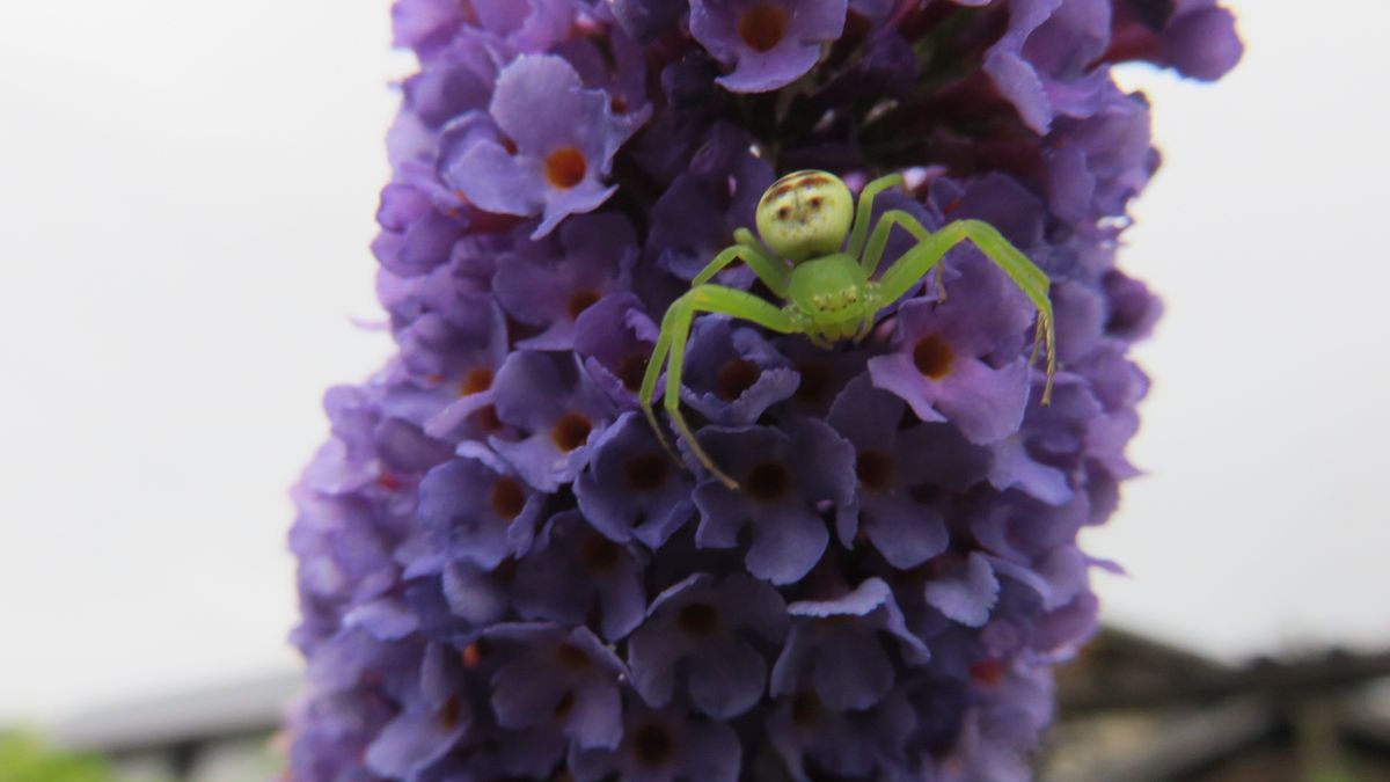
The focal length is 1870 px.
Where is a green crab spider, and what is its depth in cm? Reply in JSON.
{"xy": [826, 280], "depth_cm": 8.2}
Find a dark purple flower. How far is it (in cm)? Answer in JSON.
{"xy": [541, 145], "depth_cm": 8.9}
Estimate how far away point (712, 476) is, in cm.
8.3
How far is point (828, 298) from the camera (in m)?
0.083
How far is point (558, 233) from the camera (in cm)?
8.8
